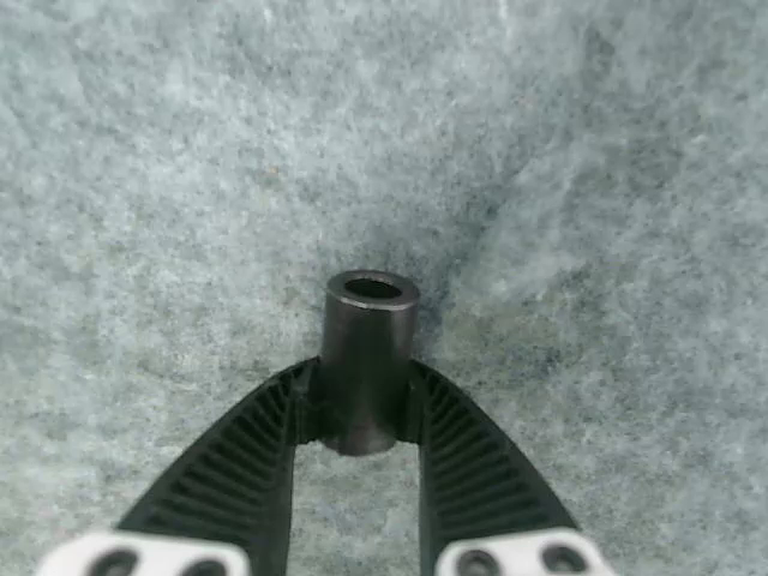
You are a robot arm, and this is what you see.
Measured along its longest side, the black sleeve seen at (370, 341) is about 1.5 inches.
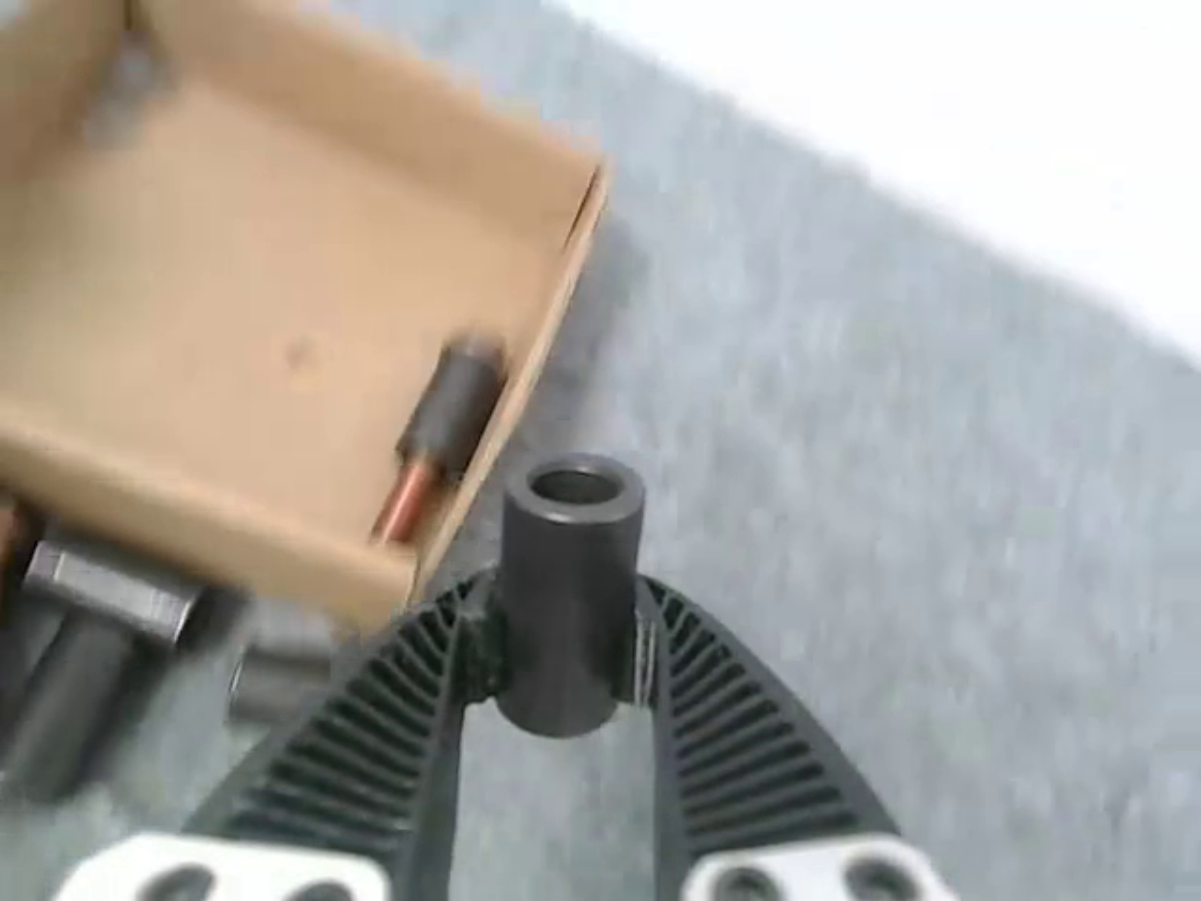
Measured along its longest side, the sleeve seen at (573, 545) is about 1.6 inches.
